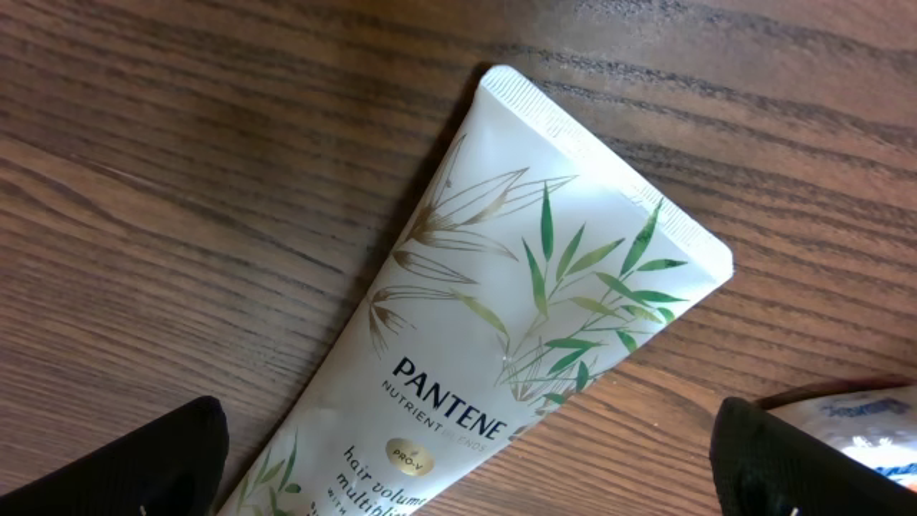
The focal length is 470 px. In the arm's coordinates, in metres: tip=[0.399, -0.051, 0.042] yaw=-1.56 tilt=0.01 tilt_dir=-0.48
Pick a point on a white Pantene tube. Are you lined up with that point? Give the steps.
White Pantene tube: at (549, 263)
Spot straight below the gripper: (455, 377)
Offset right in the picture ≈ 0.022 m
Offset up in the picture ≈ 0.024 m
Picture right, in the arm's axes = (cos(yaw), sin(yaw)) = (cos(-1.56), sin(-1.56)) = (0.011, -1.000)
Picture up, in the arm's axes = (-sin(yaw), cos(yaw)) = (1.000, 0.011)
Move = offset right × picture right + offset up × picture up = 0.022 × (0.011, -1.000) + 0.024 × (1.000, 0.011) = (0.024, -0.022) m
Target = tip + move = (0.399, -0.051) + (0.024, -0.022) = (0.423, -0.073) m
Distance to move = √(0.024² + (-0.022)²) = 0.033 m
Lined up (within 0.02 m)? 0.033 ≥ 0.02, so no
